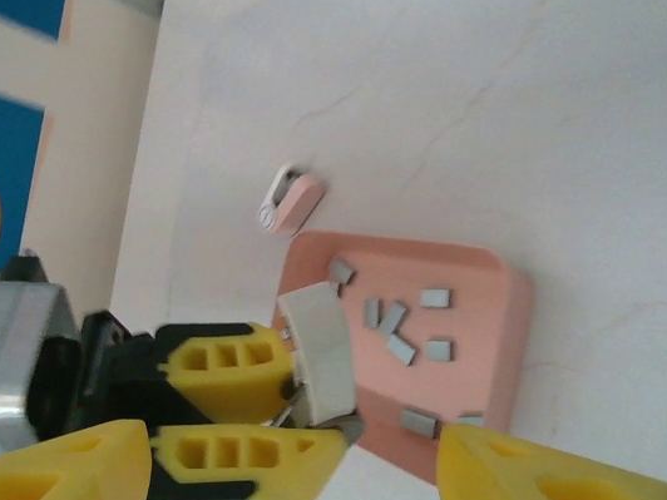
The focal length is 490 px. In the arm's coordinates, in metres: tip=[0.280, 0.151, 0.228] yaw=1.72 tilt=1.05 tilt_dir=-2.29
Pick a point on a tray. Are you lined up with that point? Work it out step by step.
Tray: at (490, 287)
Going straight down, the gripper lands at: (635, 416)
Gap right in the picture: about -0.063 m
Gap up in the picture: about 0.073 m
Picture right, in the arm's axes = (cos(yaw), sin(yaw)) = (cos(1.72), sin(1.72)) = (-0.149, 0.989)
Picture up, in the arm's axes = (-sin(yaw), cos(yaw)) = (-0.989, -0.149)
Move = gap right * picture right + gap up * picture up = -0.063 * (-0.149, 0.989) + 0.073 * (-0.989, -0.149) = (-0.063, -0.073) m
New position = tip + move = (0.280, 0.151) + (-0.063, -0.073) = (0.217, 0.078) m
Length of the move = sqrt((-0.063)^2 + (-0.073)^2) = 0.096 m
Lined up (within 0.02 m)? 0.096 >= 0.02, so no
